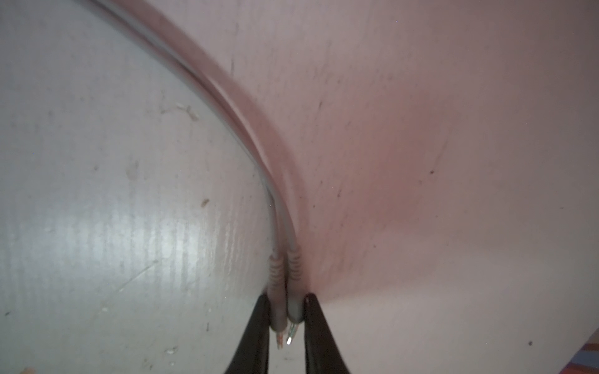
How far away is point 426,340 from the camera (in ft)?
0.386

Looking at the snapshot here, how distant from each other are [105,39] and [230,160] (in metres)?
0.047

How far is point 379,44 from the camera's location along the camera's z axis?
6.8 cm

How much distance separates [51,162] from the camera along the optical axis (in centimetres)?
6.9

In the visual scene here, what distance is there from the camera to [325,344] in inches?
2.57

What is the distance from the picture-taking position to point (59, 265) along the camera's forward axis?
81mm

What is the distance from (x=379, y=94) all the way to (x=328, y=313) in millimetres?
95

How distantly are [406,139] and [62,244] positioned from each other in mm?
134

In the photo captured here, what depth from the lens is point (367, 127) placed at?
76 millimetres

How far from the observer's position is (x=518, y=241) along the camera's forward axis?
10.1 cm

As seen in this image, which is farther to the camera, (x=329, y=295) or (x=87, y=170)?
(x=329, y=295)

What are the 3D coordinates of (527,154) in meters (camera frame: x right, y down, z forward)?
(0.099, -0.012, 0.087)

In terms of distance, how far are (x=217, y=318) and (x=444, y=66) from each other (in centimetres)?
13.1

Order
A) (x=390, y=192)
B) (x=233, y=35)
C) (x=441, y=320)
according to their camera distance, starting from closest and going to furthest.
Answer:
(x=233, y=35), (x=390, y=192), (x=441, y=320)

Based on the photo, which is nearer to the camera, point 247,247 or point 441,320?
point 247,247

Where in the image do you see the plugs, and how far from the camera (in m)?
(277, 284), 0.090 m

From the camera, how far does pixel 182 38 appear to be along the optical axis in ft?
0.204

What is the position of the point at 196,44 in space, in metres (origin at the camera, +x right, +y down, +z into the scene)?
(-0.027, -0.040, 0.063)
